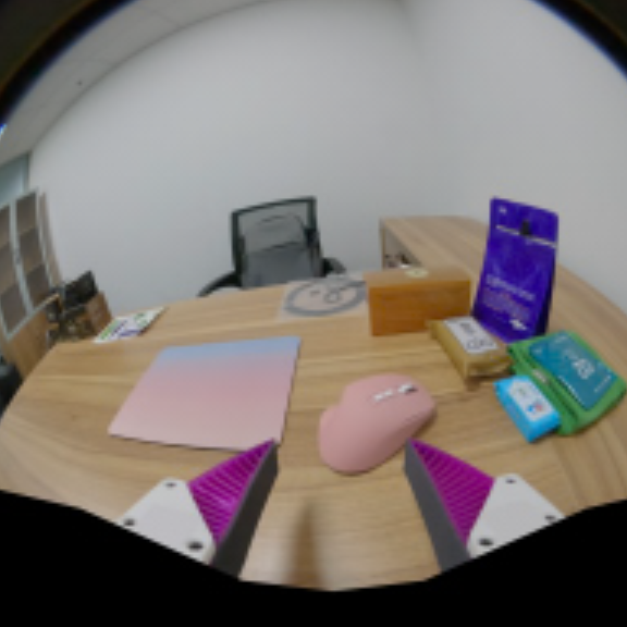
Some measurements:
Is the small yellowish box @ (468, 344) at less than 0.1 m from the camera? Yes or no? No
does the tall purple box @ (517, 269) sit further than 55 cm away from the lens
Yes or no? No
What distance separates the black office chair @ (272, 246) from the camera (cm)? About 122.6 cm
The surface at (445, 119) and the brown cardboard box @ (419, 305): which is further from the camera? The surface at (445, 119)
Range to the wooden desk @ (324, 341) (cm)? About 42.1 cm
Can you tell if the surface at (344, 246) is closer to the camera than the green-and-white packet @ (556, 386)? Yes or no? No
